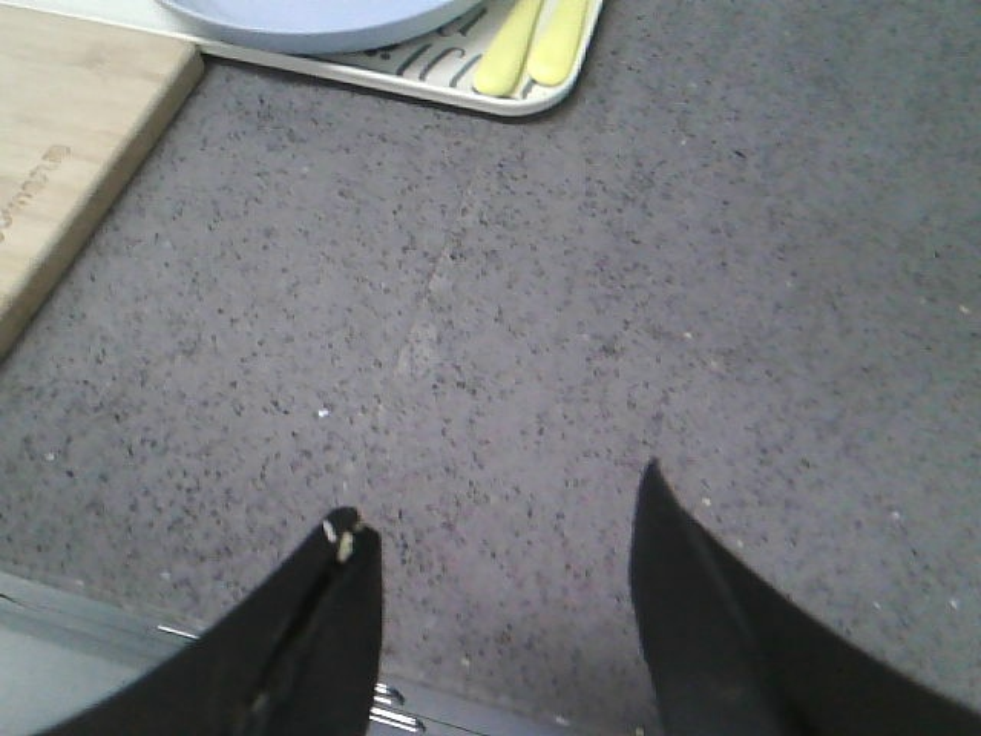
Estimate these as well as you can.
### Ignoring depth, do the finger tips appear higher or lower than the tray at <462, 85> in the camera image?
Lower.

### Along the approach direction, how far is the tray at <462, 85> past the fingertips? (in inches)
Approx. 12.1 in.

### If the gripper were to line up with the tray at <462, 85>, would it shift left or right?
Left.

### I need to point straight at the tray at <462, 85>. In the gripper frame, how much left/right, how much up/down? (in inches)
0.7 in to the left and 2.4 in up.

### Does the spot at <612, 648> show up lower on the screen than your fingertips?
Yes.

